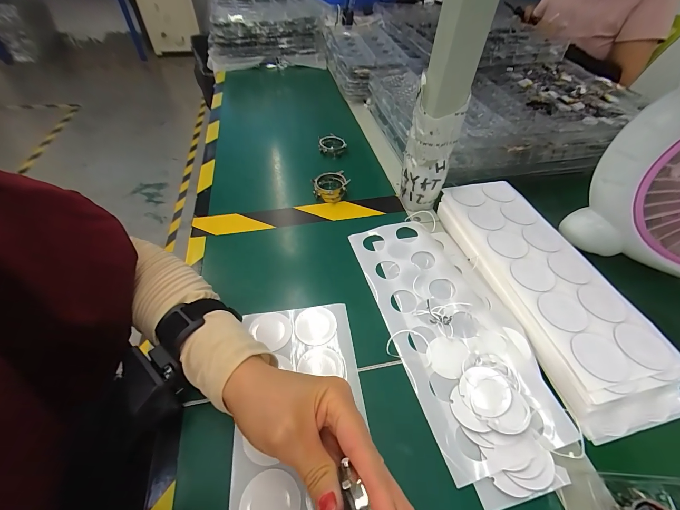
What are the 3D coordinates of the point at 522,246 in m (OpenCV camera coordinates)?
(0.212, -0.010, 0.351)

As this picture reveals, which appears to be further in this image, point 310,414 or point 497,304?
point 497,304

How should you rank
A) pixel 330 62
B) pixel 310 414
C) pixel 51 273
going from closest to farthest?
pixel 310 414
pixel 51 273
pixel 330 62

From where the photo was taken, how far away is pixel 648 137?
1.038 feet

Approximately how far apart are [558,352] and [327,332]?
0.695ft

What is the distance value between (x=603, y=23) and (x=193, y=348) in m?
1.435

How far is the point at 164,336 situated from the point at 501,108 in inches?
23.73

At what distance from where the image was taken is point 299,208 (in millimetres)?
440

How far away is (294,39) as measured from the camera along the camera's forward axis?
807 mm

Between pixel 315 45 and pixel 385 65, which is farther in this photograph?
pixel 315 45

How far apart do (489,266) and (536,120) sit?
12.28 inches

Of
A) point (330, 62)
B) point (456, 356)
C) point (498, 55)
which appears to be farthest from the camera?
point (330, 62)

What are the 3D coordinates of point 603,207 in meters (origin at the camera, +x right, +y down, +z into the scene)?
(0.317, -0.057, 0.362)

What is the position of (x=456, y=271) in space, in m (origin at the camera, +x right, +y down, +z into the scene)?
(0.139, 0.020, 0.360)

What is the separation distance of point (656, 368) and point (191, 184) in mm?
1857

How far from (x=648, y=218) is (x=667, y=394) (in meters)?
0.191

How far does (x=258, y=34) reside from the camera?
76.6 centimetres

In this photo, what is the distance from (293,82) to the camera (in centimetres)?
82.7

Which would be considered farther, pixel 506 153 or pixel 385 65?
pixel 385 65

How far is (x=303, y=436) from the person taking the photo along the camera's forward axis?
173mm

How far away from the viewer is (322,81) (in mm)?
805

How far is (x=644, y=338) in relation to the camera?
27.6 centimetres

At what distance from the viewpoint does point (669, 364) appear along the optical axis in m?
0.261
